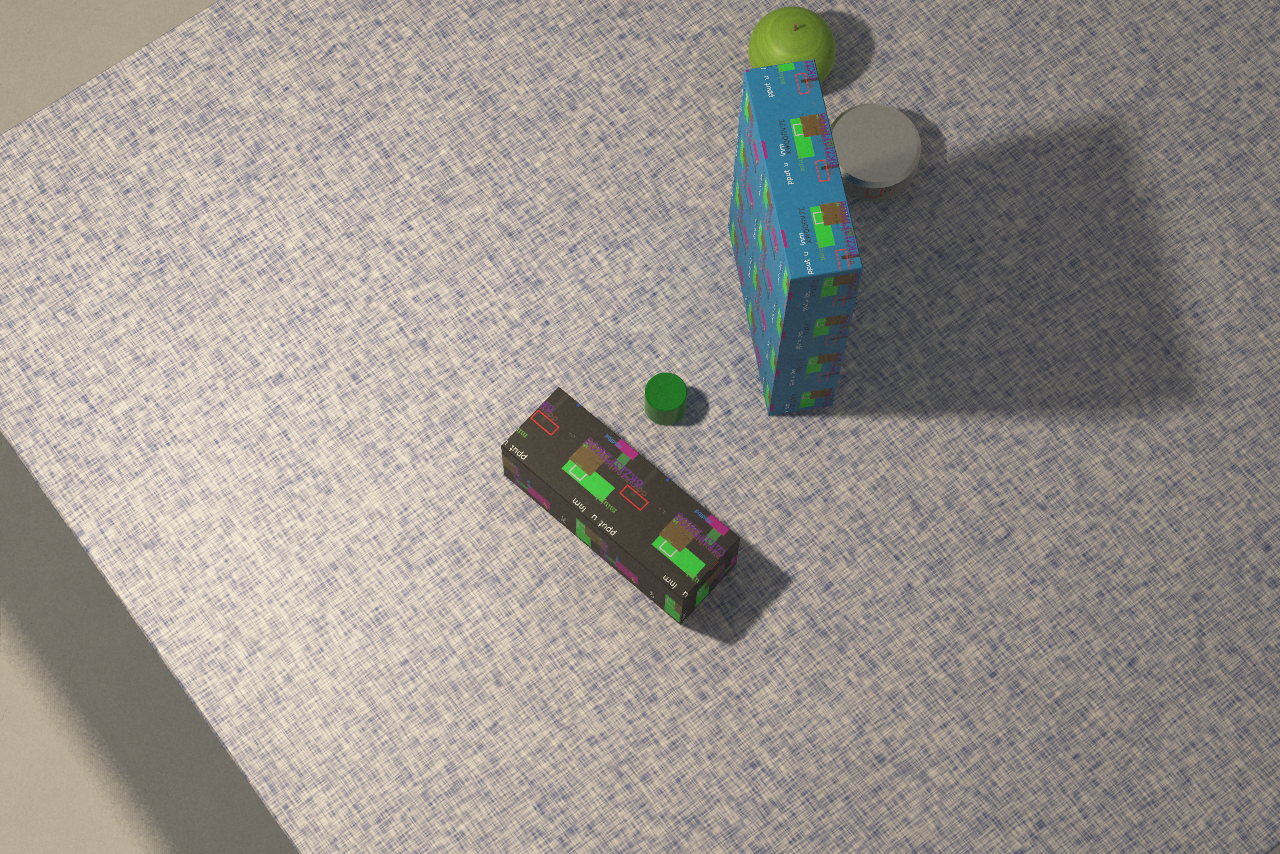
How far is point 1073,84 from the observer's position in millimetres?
2341

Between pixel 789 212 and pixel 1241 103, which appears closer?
pixel 789 212

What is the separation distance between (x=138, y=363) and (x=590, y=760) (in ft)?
1.737

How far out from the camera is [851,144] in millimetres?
2276

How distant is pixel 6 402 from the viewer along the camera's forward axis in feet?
7.263

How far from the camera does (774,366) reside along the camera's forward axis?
212.5 cm

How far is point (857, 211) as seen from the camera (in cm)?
229.1

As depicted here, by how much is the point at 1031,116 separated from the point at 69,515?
0.926m

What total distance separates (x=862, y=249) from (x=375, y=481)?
47.9cm

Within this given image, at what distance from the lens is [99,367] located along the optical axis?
7.306ft

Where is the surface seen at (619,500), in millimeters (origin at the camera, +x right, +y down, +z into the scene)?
(-17, 61, 2113)

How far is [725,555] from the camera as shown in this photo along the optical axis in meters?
2.102

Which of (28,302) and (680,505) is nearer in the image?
(680,505)

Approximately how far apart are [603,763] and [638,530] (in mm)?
194

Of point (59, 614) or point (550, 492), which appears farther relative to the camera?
point (59, 614)

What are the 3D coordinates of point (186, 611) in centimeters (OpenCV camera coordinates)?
(-38.0, 15.5, 214.7)

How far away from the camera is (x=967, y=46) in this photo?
2354mm
